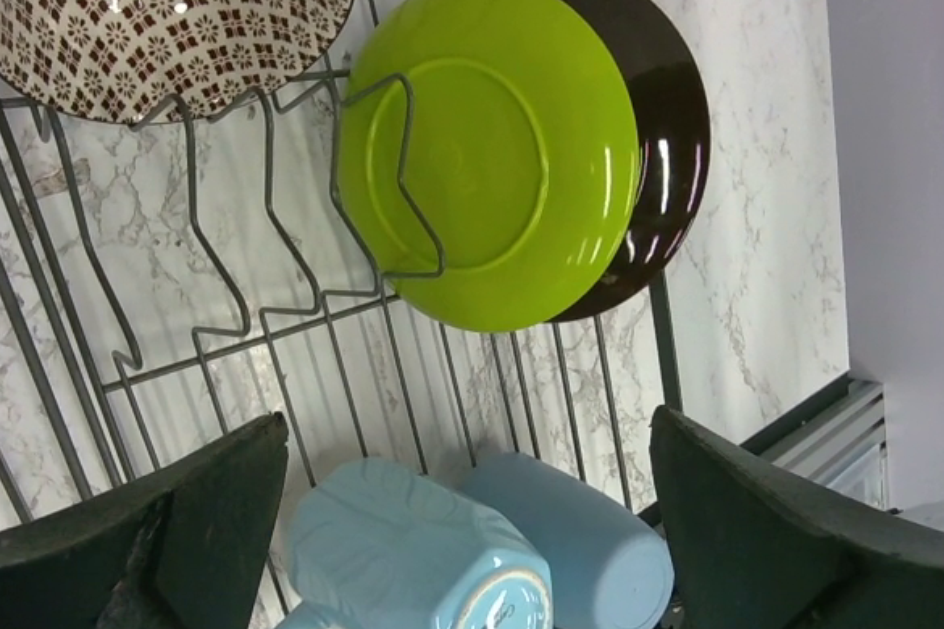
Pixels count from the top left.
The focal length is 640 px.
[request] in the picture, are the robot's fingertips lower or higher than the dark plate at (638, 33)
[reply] In the picture, the robot's fingertips appear lower than the dark plate at (638, 33).
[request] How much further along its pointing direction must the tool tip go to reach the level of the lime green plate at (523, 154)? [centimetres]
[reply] 13.7 centimetres.
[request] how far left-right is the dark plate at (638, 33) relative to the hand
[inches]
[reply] 2.6 inches to the right, approximately.
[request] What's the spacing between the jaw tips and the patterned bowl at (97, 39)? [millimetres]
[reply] The patterned bowl at (97, 39) is 206 millimetres away.
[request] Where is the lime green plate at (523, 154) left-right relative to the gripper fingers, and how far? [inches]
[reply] 0.8 inches to the right, more or less.
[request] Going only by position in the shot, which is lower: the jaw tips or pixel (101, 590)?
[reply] Pixel (101, 590) is lower in the shot.
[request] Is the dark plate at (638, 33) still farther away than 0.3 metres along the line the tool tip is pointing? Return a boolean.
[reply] false
